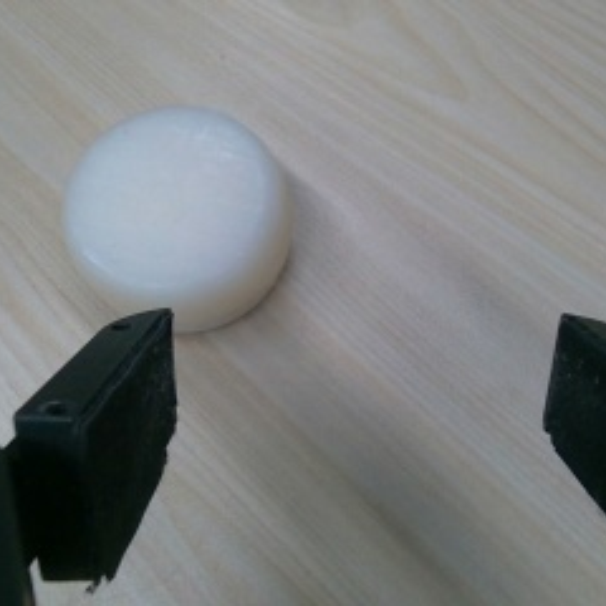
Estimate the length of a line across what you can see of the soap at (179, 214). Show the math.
Physical size ≈ 6.6 cm
Opposite edges: (74, 170), (286, 259)
Size in the image = √((286 - 74)² + (259 - 170)²) = 230 px
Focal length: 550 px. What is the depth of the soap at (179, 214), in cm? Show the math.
Depth = focal length · physical size / size in the image = 550 · 6.6 / 230 = 15.8 cm
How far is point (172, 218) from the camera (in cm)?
15.1
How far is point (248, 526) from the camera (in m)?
0.16
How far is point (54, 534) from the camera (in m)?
0.07
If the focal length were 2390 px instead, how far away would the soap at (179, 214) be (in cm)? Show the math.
Depth = focal length · physical size / size in the image = 2390 · 6.6 / 230 = 68.6 cm
